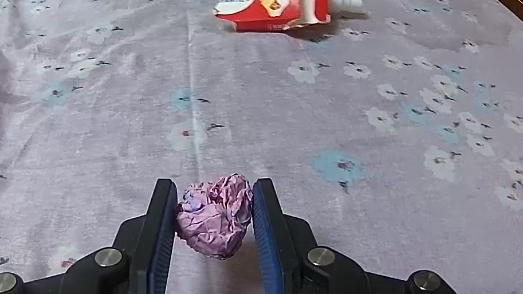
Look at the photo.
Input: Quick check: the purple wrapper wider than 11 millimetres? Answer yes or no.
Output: yes
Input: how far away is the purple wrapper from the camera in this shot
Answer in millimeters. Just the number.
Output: 103
